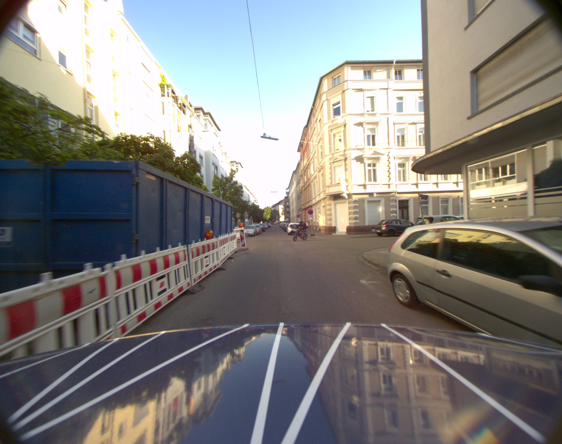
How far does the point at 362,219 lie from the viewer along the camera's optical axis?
19592 mm

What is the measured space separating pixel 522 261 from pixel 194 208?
580 cm

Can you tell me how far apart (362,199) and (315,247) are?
410 inches

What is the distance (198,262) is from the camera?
5.15 metres

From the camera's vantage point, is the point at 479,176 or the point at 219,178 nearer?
the point at 479,176

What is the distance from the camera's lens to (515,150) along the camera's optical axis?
15.6 feet

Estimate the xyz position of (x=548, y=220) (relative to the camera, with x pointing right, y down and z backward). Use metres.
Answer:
(5.83, -0.07, -4.32)

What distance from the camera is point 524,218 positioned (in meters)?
4.72

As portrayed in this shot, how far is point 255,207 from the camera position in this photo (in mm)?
53100

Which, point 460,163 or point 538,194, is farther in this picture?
point 460,163

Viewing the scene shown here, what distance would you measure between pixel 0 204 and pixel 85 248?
135cm

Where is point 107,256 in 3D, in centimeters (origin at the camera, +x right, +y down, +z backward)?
(-262, 48, -296)

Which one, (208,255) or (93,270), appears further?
(208,255)

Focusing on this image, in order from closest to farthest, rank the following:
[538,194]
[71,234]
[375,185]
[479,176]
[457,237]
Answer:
[457,237], [71,234], [538,194], [479,176], [375,185]

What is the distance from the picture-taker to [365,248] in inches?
435

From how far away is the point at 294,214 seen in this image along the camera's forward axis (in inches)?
2613

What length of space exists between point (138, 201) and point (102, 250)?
2.87 ft

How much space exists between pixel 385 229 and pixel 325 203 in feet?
26.4

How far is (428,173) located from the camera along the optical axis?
7.47m

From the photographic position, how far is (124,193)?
115 inches

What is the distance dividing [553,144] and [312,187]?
89.0ft

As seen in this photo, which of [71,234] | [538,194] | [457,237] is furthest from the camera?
[538,194]

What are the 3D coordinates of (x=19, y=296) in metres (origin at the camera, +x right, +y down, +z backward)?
(-3.87, 1.06, -2.91)
